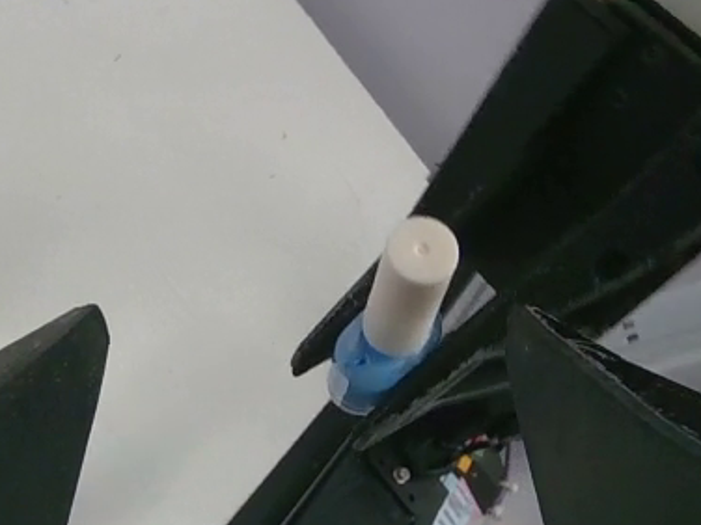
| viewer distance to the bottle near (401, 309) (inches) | 6.3 |
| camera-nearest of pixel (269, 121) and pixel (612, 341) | pixel (612, 341) |
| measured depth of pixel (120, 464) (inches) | 18.8 |
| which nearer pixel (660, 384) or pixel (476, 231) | pixel (660, 384) |
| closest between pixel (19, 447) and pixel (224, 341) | pixel (19, 447) |
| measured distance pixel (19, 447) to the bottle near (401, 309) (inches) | 3.2 |
